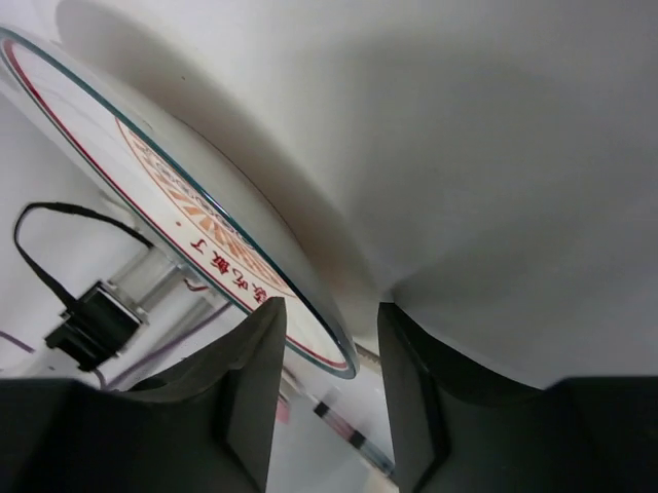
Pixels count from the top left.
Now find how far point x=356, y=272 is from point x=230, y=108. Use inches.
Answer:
Approximately 2.6in.
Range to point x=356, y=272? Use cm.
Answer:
Looks like 13.9cm.
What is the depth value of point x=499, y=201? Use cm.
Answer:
6.8cm or so.
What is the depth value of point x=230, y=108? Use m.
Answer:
Roughly 0.110m from the viewpoint.
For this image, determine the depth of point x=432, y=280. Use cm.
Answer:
Around 10.6cm.
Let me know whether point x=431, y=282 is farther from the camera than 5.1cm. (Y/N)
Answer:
Y
